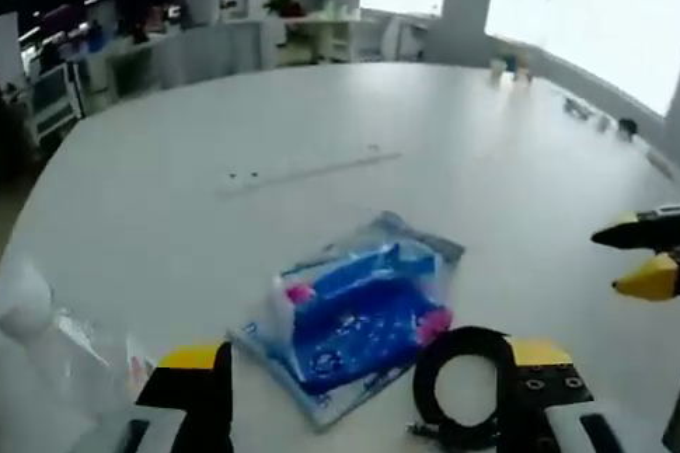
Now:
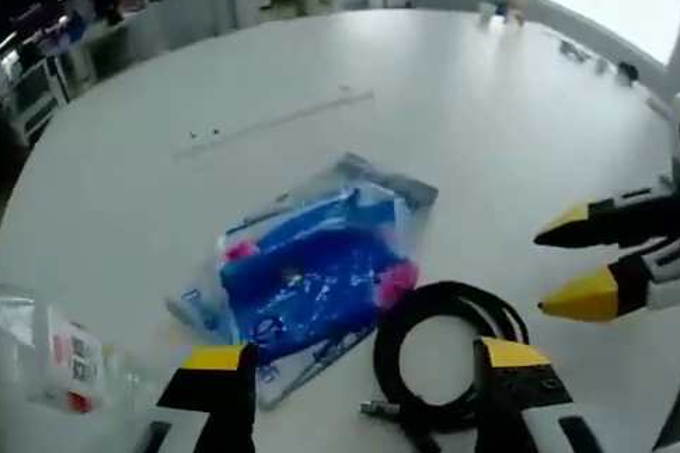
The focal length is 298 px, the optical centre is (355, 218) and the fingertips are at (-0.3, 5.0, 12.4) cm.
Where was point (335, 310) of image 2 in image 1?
[384, 348]
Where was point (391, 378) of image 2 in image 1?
[429, 404]
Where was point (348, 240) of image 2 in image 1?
[395, 289]
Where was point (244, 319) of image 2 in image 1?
[305, 352]
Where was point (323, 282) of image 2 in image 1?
[372, 324]
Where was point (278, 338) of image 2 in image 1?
[335, 370]
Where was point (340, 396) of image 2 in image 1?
[385, 419]
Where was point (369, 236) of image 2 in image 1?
[410, 286]
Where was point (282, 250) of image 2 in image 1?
[342, 296]
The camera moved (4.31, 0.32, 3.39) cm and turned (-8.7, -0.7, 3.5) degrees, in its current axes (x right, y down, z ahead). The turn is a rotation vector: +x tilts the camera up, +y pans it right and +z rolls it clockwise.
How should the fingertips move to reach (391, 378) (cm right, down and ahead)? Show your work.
Same point in image 1: (429, 404)
Lens distortion: too large to triangulate
Estimated depth ≈ 17.0 cm
Right of the camera ≈ 2.3 cm
Down from the camera ≈ 10.2 cm
Offset = (right, down, depth) - fingertips = (2.3, 10.2, 17.0) - (-0.3, 5.0, 12.4) = (2.6, 5.2, 4.6) cm
Is that point where the fingertips would close? no
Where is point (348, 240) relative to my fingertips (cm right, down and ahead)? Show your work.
Same point in image 1: (395, 289)
Lens distortion: small
With the camera's turn undone = (395, 289) rotated by (8.7, 0.7, -3.5) degrees = (401, 240)
Parallax in x = 401 - 348 = 53 px
Pixels from centre = 401 - 355 = 46 px
Depth = (focal length * move right - pixels from centre * move ahead) / parallax = (298 * 4.31 - 46 * 3.39) / 53 = (1284.38 - 155.94) / 53 = 1128.44 / 53 = 21.3 cm
Right of the camera = (x - centre x) * depth / focal length = (348 - 355) * 21.3 / 298 = -0.5 cm
Down from the camera = (y - centre y) * depth / focal length = (240 - 218) * 21.3 / 298 = 1.6 cm
Offset = (right, down, depth) - fingertips = (-0.5, 1.6, 21.3) - (-0.3, 5.0, 12.4) = (-0.2, -3.4, 8.9) cm
Is that point where the fingertips would close? no
